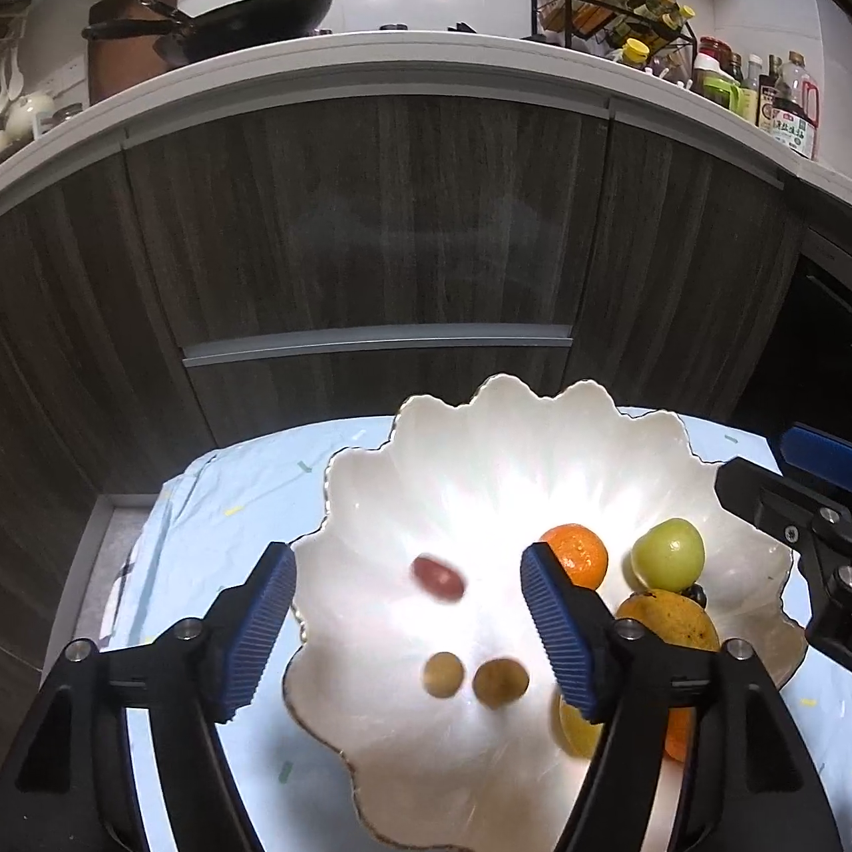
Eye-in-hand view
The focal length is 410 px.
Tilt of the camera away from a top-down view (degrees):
47
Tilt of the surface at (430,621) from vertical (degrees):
83
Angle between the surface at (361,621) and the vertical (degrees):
45
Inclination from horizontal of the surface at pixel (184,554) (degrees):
0
